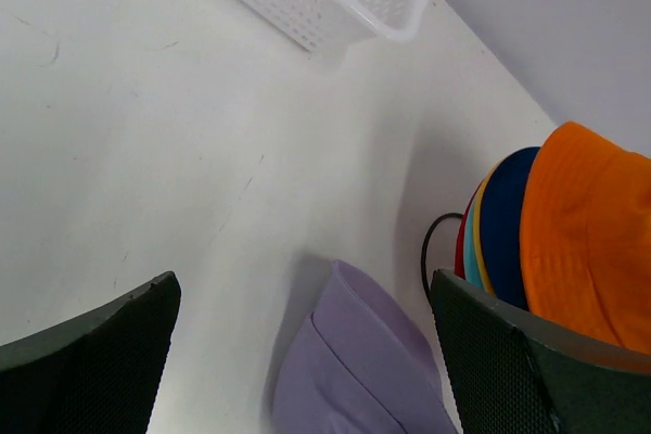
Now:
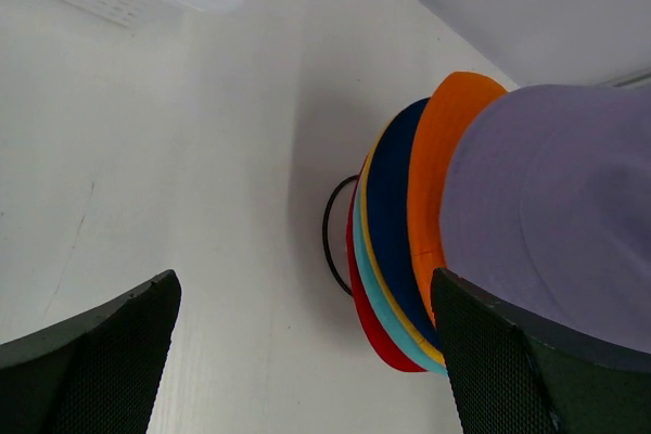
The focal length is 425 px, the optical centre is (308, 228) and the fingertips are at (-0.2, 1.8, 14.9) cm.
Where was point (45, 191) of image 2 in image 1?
[230, 150]
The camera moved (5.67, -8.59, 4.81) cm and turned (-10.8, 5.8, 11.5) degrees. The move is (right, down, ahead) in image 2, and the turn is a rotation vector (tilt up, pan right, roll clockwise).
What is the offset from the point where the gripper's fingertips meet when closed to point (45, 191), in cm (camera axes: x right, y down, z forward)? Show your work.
In image 1: (230, 150)
Lens distortion: small
With the camera's turn undone = (230, 150) rotated by (10.8, -5.8, -11.5) degrees = (156, 84)
Parallax in x = 156 - 45 = 111 px
Pixels from centre = 156 - 308 = -152 px
Depth = (focal length * move right - pixels from centre * move ahead) / parallax = (425 * 5.67 - (-152) * 4.81) / 111 = (2409.75 - (-731.12)) / 111 = 3140.87 / 111 = 28.3 cm
Right of the camera: about -17.8 cm
Down from the camera: about -2.5 cm
From the fingertips = (right, down, depth) - fingertips = (-17.8, -2.5, 28.3) - (-0.2, 1.8, 14.9) = (-17.6, -4.3, 13.4) cm
If I closed now, would that point be between the fingertips? no
